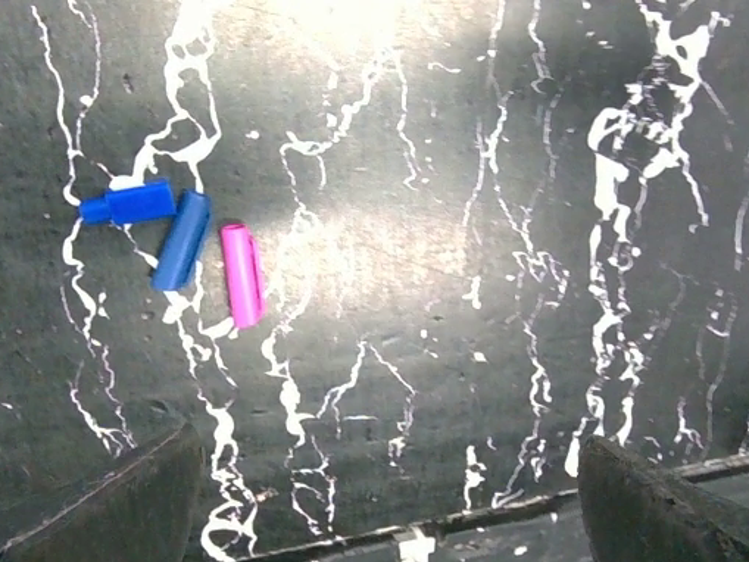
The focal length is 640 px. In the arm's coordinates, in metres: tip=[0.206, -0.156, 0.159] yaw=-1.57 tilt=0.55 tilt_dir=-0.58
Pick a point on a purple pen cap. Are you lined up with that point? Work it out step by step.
Purple pen cap: pixel (243, 272)
Where the gripper would land: (284, 271)
Offset right in the picture ≈ -0.019 m
Offset up in the picture ≈ 0.004 m
Picture right, in the arm's axes = (cos(yaw), sin(yaw)) = (cos(-1.57), sin(-1.57)) = (0.001, -1.000)
Picture up, in the arm's axes = (-sin(yaw), cos(yaw)) = (1.000, 0.001)
Move = offset right × picture right + offset up × picture up = -0.019 × (0.001, -1.000) + 0.004 × (1.000, 0.001) = (0.004, 0.019) m
Target = tip + move = (0.206, -0.156) + (0.004, 0.019) = (0.210, -0.137) m
Length of the move = √(0.004² + 0.019²) = 0.019 m
Lined up (within 0.02 m)? 0.019 < 0.02, so yes
